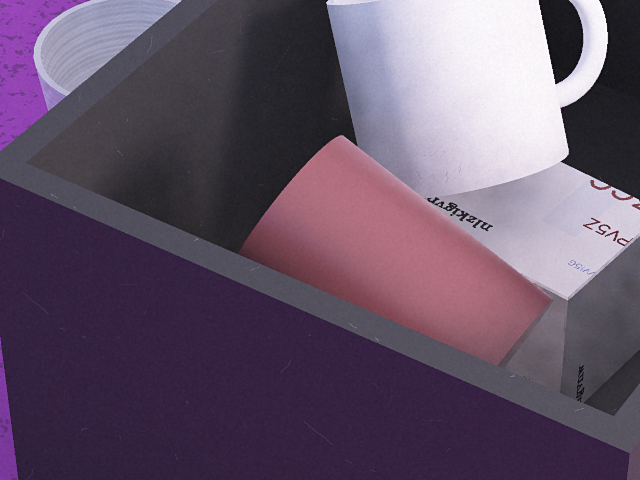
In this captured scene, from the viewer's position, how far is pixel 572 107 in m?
1.14

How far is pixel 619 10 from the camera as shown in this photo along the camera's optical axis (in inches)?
44.07

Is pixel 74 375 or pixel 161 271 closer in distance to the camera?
pixel 161 271

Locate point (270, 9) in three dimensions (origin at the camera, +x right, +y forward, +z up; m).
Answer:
(-0.020, 0.957, 0.094)

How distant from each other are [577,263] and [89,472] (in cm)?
21.1

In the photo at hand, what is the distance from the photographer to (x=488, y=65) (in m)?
0.90

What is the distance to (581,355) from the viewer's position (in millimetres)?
960

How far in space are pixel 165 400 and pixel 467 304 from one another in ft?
0.38

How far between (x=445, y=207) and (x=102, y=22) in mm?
195

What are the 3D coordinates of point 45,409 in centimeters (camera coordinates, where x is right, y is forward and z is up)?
(-10.5, 90.3, -6.5)

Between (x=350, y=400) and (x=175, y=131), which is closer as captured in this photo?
(x=350, y=400)

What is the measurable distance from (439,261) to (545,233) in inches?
5.09

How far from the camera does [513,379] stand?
0.76 m

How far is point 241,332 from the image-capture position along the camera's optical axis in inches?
31.75

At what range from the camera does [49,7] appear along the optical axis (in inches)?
47.61

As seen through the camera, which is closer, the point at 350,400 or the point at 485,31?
the point at 350,400

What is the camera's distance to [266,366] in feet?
2.65

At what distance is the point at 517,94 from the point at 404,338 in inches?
6.83

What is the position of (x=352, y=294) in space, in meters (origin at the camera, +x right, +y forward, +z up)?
(0.012, 0.834, -0.019)

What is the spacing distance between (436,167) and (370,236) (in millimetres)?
85

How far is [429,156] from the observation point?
2.988ft
